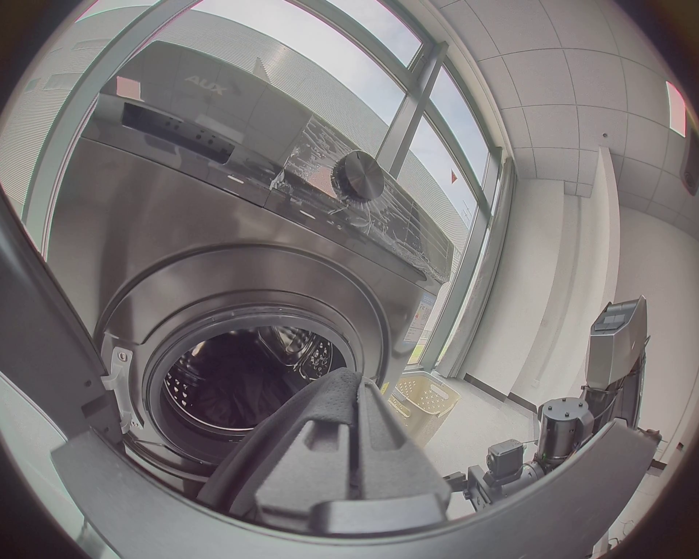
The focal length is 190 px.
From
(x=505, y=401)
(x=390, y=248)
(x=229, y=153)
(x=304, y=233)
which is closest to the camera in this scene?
(x=229, y=153)

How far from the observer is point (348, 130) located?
849 millimetres

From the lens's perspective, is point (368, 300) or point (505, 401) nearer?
point (368, 300)

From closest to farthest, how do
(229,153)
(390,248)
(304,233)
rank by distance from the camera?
(229,153)
(304,233)
(390,248)

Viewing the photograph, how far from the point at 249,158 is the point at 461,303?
7.274 feet

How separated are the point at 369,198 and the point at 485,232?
92.66 inches

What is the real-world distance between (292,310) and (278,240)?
8.3 centimetres

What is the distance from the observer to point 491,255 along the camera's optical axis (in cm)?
183.6

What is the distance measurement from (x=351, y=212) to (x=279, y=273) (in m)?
0.10

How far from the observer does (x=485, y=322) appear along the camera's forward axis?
1880mm

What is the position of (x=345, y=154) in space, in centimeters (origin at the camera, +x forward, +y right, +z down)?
(19.4, -0.4, -14.4)

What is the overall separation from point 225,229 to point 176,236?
4.5cm

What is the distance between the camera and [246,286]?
0.18 meters

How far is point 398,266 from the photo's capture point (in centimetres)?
28.3

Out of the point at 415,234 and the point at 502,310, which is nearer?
the point at 415,234

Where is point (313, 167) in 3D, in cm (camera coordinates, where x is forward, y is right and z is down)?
(17.1, -3.5, -11.2)

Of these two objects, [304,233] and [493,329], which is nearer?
[304,233]

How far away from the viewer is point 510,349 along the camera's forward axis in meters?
1.62

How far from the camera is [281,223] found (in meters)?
0.17

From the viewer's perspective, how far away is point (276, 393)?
0.37 m

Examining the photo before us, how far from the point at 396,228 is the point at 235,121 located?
22.5cm

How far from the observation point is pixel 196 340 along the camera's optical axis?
0.16 m

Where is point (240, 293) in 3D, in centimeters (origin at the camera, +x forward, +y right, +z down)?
(17.8, -11.1, 1.4)
